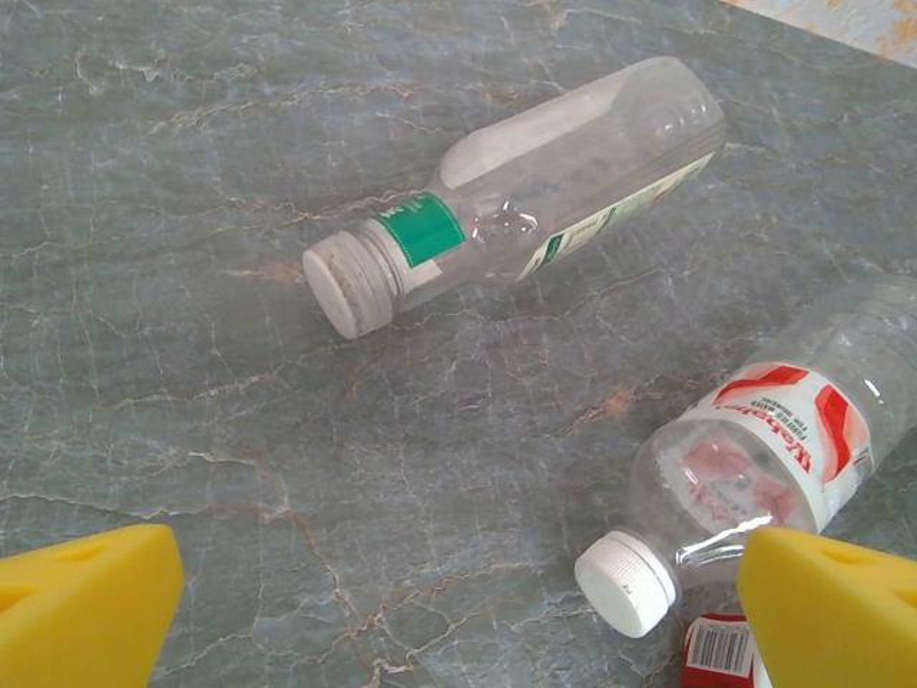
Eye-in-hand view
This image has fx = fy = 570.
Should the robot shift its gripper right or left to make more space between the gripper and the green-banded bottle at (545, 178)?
left
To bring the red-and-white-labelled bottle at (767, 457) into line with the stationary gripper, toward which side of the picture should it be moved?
left
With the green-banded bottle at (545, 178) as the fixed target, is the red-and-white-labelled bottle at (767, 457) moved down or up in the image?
up
